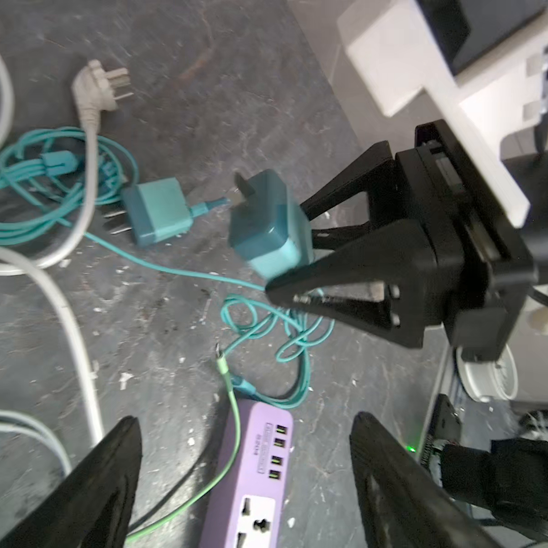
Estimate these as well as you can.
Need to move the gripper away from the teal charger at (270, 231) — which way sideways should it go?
Left
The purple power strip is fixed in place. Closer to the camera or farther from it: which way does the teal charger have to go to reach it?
Farther
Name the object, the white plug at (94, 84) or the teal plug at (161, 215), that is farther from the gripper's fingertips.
The white plug
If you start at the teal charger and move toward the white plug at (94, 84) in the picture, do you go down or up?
Up
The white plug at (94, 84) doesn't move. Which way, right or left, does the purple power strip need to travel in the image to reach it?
Left
